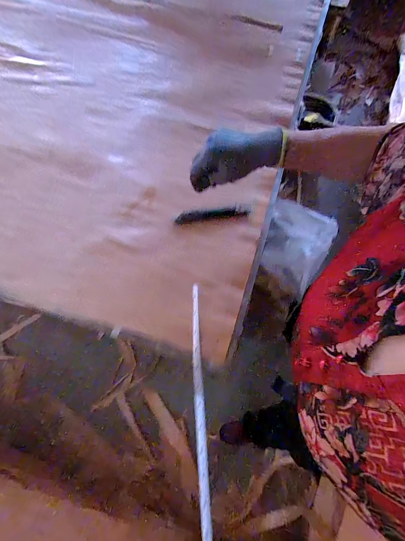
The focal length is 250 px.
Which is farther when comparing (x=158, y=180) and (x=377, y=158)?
(x=158, y=180)

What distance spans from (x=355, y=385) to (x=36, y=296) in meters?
0.53

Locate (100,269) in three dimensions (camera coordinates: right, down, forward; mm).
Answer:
(-200, -2, 487)

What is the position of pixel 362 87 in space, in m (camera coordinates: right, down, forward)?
(1.062, -1.211, 1.645)

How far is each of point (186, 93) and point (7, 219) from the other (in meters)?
0.62

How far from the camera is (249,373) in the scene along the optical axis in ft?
1.61

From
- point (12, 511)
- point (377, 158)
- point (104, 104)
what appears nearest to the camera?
point (377, 158)

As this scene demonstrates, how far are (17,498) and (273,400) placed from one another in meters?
0.96

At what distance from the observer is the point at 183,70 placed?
0.67 meters

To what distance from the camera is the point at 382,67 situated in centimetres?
165.1

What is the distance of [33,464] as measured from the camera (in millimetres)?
890

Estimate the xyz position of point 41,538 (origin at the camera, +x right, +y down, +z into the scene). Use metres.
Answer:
(-0.512, 0.851, 0.788)

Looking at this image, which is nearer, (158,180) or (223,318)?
(223,318)

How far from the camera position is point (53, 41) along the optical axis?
2.074 feet

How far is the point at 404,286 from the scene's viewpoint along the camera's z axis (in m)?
0.20

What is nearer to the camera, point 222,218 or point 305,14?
point 222,218

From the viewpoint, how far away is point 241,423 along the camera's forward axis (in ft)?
1.52

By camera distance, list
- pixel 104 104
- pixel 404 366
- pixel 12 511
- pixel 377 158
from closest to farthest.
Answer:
1. pixel 404 366
2. pixel 377 158
3. pixel 104 104
4. pixel 12 511

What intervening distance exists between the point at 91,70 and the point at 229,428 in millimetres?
897

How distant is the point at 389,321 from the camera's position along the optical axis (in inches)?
7.76

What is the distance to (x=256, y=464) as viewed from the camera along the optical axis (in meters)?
0.43

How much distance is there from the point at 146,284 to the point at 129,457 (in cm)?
91.7

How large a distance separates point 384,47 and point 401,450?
227.4 cm
